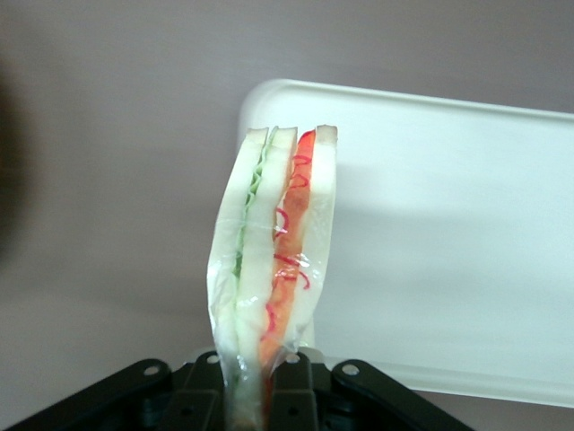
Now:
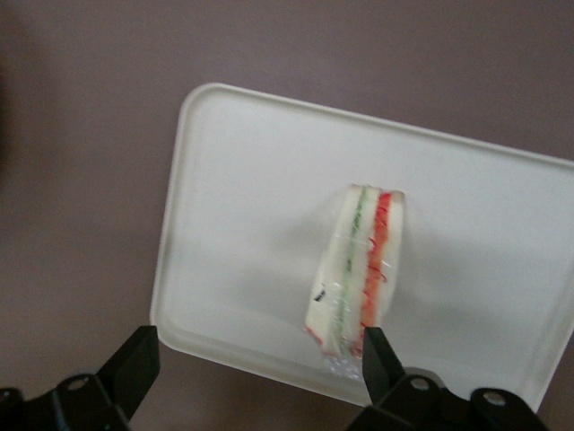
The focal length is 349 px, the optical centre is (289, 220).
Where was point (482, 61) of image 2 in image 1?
[557, 25]
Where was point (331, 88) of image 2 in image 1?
[399, 70]
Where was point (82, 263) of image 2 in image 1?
[130, 294]
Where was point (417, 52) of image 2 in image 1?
[488, 23]
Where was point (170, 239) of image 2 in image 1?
hidden
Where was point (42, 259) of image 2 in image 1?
[82, 297]
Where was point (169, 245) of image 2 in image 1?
hidden
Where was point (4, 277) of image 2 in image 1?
[38, 323]
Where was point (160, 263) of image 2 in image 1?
hidden
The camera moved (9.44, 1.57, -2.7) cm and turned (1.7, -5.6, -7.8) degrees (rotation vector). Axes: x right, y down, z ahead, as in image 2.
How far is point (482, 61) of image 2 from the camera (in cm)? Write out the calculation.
Same point in image 1: (557, 25)
Lens distortion: small
Without the rotation = (557, 25) rotated by (-1.7, 5.6, 7.8) degrees = (637, 65)
Shift in x = 637 − 482 = 155 px
Pixels from centre = 637 − 289 = 348 px
Depth = (focal length × move right − pixels from centre × move ahead) / shift = (349 × 9.44 − 348 × (-2.7)) / 155 = (3294.56 − (-939.6)) / 155 = 4234.16 / 155 = 27.3 cm
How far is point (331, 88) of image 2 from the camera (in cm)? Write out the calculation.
Same point in image 1: (399, 70)
Lens distortion: small
Without the rotation = (399, 70) rotated by (-1.7, 5.6, 7.8) degrees = (456, 95)
Shift in x = 456 − 331 = 125 px
Pixels from centre = 456 − 289 = 167 px
Depth = (focal length × move right − pixels from centre × move ahead) / shift = (349 × 9.44 − 167 × (-2.7)) / 125 = (3294.56 − (-450.9)) / 125 = 3745.46 / 125 = 30.0 cm
